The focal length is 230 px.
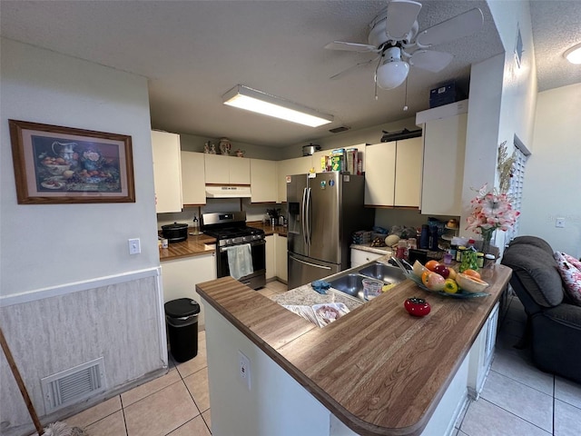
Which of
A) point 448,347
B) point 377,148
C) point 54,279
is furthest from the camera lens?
point 377,148

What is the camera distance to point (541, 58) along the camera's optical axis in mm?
2477

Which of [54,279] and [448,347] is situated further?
[54,279]

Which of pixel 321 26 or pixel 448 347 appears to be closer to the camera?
pixel 448 347

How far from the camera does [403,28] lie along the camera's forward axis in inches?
39.4

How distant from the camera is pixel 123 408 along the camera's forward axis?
1.67 metres

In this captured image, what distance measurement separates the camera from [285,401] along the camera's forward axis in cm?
80

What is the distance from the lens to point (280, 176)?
4.11 metres

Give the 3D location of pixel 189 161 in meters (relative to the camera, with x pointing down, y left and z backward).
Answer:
(-0.78, 1.39, -3.12)

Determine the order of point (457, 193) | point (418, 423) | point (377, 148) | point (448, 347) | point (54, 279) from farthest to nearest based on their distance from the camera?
point (377, 148), point (457, 193), point (54, 279), point (448, 347), point (418, 423)

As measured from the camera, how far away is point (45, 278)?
1.49 metres

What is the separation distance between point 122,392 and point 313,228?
7.80 ft

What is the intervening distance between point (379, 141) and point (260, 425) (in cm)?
324

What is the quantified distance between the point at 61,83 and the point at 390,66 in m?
2.00

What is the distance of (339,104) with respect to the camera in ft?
7.70

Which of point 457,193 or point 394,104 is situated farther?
point 394,104

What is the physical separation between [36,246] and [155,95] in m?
1.48

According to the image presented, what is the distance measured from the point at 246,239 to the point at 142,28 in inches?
95.1

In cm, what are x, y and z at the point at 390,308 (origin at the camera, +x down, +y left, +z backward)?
(40, -45, -102)

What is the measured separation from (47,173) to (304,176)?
2419 millimetres

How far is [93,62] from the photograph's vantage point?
1.54 meters

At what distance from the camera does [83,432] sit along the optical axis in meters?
1.46

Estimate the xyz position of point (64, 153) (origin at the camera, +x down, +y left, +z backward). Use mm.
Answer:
(-426, 1487, -1499)
